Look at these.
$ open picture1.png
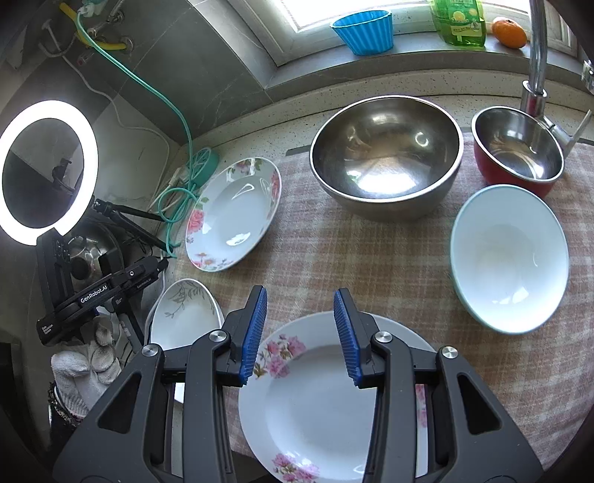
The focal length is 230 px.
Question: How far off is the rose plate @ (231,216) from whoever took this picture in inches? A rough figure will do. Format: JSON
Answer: {"result_in": 14}

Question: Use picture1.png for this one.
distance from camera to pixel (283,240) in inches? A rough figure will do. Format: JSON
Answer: {"result_in": 11}

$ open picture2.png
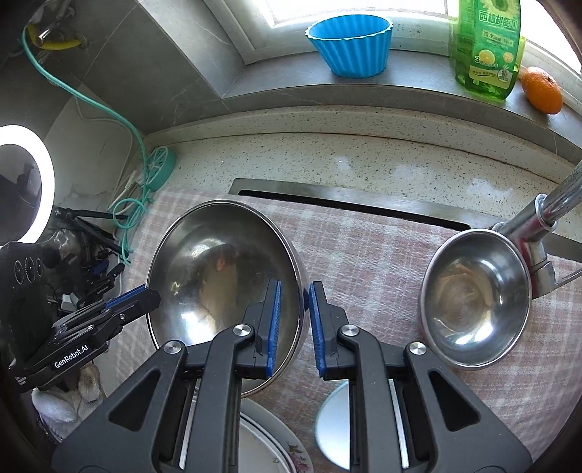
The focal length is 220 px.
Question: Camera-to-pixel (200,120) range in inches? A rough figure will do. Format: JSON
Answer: {"result_in": 16}

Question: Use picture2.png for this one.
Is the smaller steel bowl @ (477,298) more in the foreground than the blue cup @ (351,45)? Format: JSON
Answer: {"result": true}

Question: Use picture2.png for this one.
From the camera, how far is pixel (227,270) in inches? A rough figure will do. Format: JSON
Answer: {"result_in": 7}

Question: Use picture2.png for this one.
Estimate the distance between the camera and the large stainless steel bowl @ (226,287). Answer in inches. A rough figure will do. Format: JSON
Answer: {"result_in": 7}

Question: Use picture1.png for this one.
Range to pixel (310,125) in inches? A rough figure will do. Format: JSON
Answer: {"result_in": 16}

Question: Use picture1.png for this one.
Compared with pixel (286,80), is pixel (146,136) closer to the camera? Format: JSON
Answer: {"result": false}

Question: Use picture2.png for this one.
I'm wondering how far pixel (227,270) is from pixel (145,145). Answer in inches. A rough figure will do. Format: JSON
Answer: {"result_in": 23}

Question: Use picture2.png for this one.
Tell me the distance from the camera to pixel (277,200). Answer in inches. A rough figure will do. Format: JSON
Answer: {"result_in": 11}

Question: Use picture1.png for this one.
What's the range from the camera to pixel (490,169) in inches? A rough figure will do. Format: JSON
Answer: {"result_in": 6}

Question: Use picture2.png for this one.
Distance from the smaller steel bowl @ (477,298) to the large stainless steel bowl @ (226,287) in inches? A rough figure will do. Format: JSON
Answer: {"result_in": 9}

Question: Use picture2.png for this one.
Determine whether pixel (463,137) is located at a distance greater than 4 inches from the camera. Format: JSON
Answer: {"result": true}

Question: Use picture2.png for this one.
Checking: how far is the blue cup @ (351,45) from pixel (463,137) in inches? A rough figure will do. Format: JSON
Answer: {"result_in": 7}

